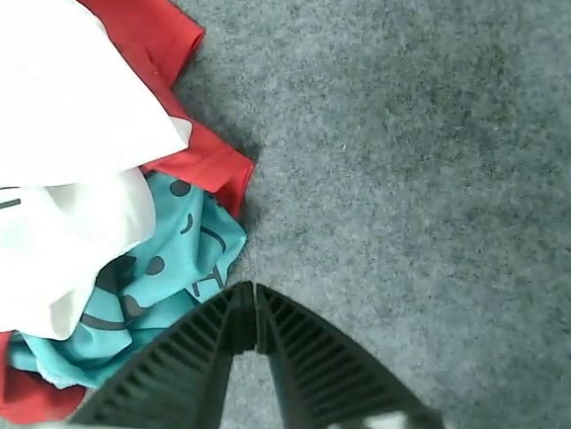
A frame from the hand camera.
Between the spot at pixel <31, 417> and the spot at pixel <200, 216>, the one lying at greater depth is the spot at pixel <31, 417>.
From the lens, the spot at pixel <256, 60> is about 23.9 cm away.
As far as I can tell, the spot at pixel <559, 204> is 23.3 cm from the camera.
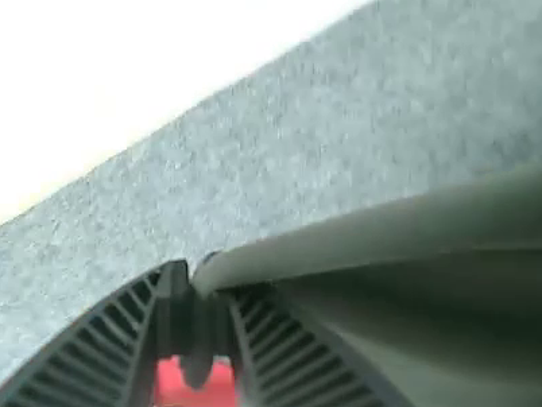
Between the spot at pixel <414, 188> and the spot at pixel <105, 233>, the one lying at greater depth is the spot at pixel <105, 233>.
From the lens, the spot at pixel <96, 209> is about 49.7 cm away.
As far as I can tell, the spot at pixel <192, 93> is 48.2 cm from the camera.
